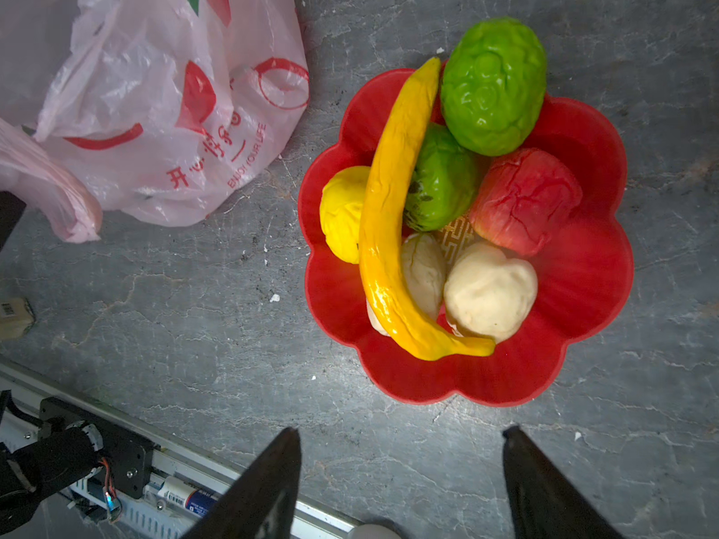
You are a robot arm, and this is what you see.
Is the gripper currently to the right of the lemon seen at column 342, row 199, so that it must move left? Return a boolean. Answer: True
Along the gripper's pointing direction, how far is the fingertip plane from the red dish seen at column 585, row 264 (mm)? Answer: Around 139 mm
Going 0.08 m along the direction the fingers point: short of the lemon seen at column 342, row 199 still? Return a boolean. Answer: True
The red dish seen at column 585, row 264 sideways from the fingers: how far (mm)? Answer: Right by 137 mm
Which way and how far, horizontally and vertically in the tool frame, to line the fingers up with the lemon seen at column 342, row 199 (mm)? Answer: Left by 42 mm, then up by 32 mm
